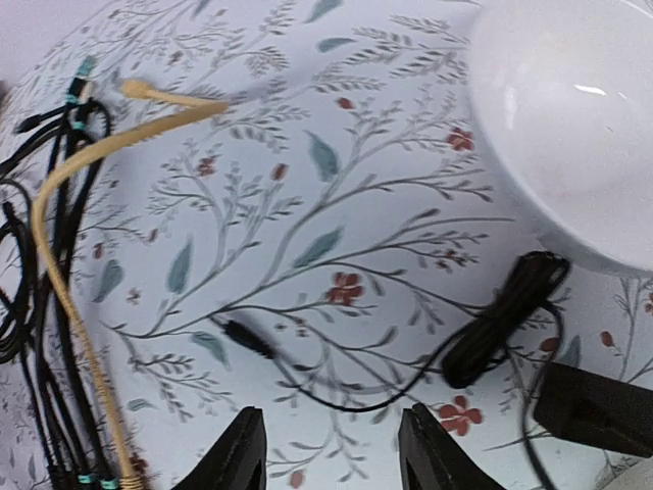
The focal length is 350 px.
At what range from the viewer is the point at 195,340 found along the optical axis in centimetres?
16.4

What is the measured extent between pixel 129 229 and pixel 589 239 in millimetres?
227

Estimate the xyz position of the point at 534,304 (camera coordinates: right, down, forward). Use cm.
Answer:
(8.7, 2.6, 12.8)

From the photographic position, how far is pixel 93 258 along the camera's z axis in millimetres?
197

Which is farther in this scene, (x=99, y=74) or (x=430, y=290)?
(x=99, y=74)

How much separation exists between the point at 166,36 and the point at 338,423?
30.5cm

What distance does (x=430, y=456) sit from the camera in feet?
0.212

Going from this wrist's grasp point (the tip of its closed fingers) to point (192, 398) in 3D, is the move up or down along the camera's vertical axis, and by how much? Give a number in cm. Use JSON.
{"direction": "down", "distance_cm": 2.8}

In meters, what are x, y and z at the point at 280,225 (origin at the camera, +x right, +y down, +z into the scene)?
(-0.023, -0.009, 0.167)

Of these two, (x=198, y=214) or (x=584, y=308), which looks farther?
(x=198, y=214)

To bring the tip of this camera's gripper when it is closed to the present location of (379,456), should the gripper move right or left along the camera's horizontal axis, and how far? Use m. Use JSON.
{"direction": "right", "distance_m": 0.021}

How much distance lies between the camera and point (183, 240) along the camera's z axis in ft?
0.590

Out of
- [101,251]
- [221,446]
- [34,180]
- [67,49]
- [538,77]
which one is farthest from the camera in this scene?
[67,49]

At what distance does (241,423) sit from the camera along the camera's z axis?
80 millimetres

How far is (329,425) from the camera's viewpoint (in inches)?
5.50

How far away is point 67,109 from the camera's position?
0.708 feet

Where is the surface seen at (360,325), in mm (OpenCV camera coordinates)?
(14, 35, 147)

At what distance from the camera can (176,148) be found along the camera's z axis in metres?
0.197

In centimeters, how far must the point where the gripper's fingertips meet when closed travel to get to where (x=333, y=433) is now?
5.5

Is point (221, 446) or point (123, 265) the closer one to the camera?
point (221, 446)

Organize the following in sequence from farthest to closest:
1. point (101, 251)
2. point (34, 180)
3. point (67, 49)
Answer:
point (67, 49), point (34, 180), point (101, 251)

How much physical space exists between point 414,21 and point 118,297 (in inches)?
9.67

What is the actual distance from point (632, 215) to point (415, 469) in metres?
0.131

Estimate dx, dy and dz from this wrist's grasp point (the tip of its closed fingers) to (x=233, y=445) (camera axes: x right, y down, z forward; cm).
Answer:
(-2.3, -0.5, -2.4)

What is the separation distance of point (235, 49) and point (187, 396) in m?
0.217

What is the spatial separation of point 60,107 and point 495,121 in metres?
0.357

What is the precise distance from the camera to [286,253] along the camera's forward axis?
16.3 centimetres
